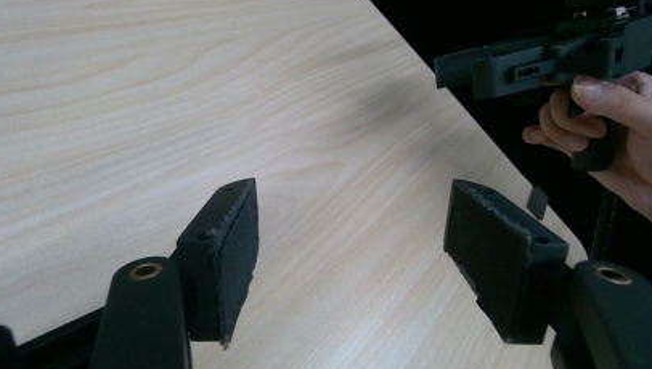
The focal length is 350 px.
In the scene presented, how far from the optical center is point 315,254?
0.23m

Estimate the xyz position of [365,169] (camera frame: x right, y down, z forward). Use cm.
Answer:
(3.2, -1.2, 28.4)

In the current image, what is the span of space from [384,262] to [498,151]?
0.761 ft

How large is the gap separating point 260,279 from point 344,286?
0.06 metres

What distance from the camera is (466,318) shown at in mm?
259

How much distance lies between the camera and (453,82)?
26.7 cm

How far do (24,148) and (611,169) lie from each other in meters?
0.40

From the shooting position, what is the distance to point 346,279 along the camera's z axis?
0.23 meters

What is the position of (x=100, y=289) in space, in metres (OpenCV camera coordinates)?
(-0.107, 0.050, 0.164)

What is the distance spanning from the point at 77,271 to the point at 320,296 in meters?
0.13

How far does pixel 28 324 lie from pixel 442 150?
32.8 cm

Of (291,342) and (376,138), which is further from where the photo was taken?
(376,138)

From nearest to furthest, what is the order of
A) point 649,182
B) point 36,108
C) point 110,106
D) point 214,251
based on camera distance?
point 214,251 → point 36,108 → point 110,106 → point 649,182

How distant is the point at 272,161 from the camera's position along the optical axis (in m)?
0.24

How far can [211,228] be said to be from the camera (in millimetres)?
73

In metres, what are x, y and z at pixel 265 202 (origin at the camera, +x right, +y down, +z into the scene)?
(-0.039, 0.012, 0.227)

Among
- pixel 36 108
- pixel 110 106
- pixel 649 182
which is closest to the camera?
pixel 36 108

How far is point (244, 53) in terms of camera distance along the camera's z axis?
0.930 feet

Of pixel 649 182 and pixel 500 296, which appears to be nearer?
pixel 500 296

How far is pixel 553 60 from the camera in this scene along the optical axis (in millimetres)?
201

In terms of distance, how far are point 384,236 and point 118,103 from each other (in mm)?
199

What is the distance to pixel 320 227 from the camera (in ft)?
0.78

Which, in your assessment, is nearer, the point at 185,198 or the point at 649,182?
the point at 185,198
